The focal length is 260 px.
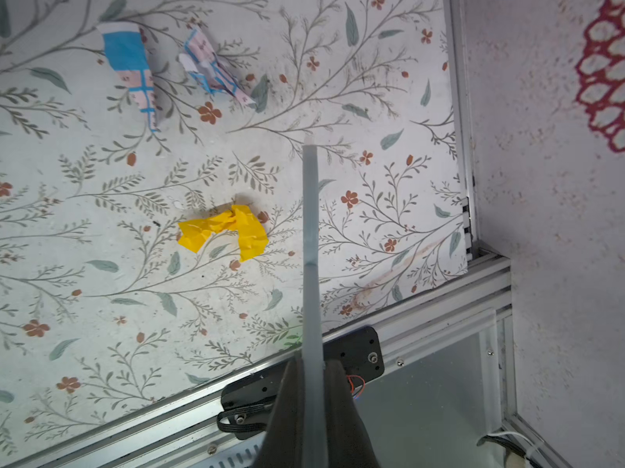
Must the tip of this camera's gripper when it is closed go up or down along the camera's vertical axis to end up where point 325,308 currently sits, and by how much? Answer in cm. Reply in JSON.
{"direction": "down", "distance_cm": 3.5}

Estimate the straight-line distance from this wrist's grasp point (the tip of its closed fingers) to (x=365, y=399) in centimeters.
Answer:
32.4

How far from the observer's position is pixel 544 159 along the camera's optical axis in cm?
28.7

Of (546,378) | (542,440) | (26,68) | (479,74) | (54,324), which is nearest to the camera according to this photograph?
(26,68)

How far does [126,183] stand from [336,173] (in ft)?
0.66

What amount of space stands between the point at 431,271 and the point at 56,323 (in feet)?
1.35

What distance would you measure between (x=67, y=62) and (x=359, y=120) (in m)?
0.26

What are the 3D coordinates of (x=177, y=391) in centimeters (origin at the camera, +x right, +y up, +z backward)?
(-15.1, -16.5, -30.0)

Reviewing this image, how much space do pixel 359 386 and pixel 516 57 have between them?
40.9 centimetres

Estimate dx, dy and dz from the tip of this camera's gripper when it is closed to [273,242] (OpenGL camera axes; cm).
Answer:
(-4.2, 4.0, -19.0)

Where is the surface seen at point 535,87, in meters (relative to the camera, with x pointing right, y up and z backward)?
(0.238, 0.147, -0.273)

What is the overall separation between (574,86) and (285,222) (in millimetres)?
306

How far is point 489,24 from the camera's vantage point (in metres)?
0.30

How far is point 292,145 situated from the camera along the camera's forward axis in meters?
0.27

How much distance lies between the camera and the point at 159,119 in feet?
0.77

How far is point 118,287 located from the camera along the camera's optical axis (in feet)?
0.86

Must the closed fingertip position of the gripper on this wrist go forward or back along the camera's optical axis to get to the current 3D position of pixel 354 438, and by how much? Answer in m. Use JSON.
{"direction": "back", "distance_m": 0.033}

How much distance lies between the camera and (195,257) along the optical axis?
0.27 metres

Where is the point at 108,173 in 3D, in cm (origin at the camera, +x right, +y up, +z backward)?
(-18.3, 5.1, -23.7)

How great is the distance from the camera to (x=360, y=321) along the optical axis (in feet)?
1.10

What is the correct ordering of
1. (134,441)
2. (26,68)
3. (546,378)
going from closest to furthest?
(26,68)
(134,441)
(546,378)

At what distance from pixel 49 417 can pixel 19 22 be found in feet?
1.11

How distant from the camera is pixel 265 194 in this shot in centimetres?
27.2

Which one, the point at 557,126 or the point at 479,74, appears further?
the point at 479,74

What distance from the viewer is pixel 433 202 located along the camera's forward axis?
1.048 feet

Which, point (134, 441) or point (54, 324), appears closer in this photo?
point (54, 324)

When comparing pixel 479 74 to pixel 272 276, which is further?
pixel 479 74
